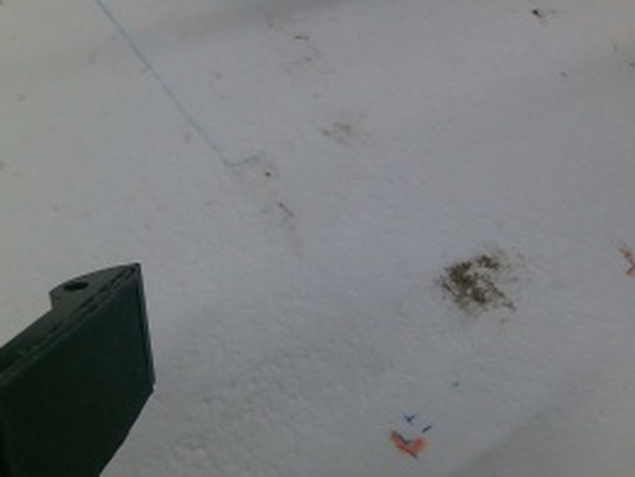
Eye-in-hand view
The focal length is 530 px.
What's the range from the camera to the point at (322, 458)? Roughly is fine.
13 centimeters from the camera.
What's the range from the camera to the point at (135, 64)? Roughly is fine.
21 centimeters from the camera.
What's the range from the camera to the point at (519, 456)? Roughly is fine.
13 centimeters from the camera.
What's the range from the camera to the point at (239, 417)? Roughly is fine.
14 centimeters from the camera.
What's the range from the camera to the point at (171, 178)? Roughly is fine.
18 centimeters from the camera.
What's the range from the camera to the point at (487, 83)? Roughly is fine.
22 centimeters from the camera.
